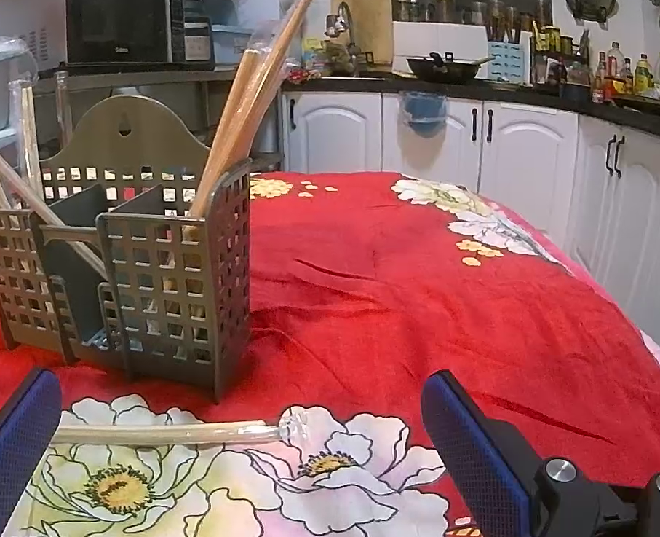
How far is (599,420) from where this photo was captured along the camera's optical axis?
8.52 inches

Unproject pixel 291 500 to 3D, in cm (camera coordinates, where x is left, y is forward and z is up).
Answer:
(1.3, 17.9, -10.2)

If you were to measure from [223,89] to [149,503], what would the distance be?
1920mm

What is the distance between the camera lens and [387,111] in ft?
5.622

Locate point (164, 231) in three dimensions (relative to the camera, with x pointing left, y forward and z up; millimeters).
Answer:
(82, 211, 18)

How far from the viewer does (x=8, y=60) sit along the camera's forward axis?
0.615 meters

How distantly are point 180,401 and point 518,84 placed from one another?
7.187 ft

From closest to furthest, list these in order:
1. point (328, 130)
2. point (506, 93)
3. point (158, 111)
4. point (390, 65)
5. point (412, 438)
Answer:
point (412, 438) < point (158, 111) < point (506, 93) < point (328, 130) < point (390, 65)

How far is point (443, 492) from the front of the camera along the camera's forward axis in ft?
0.601

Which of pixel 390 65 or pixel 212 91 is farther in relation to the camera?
pixel 390 65

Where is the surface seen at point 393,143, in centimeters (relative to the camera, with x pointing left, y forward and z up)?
(-26.8, 175.7, 50.0)

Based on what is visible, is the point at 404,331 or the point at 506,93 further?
the point at 506,93

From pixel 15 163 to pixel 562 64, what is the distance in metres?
2.216

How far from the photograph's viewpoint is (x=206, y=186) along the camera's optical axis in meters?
0.223

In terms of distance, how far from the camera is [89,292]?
0.248 meters

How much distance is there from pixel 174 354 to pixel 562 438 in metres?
0.224

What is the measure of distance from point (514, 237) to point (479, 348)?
0.807ft

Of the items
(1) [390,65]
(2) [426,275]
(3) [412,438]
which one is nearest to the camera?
(3) [412,438]

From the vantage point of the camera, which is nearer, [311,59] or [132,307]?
[132,307]

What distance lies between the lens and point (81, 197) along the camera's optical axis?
253 mm

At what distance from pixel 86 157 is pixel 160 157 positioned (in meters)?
0.060

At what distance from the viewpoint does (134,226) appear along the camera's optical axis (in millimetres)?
207

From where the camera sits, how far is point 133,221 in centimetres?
20.6
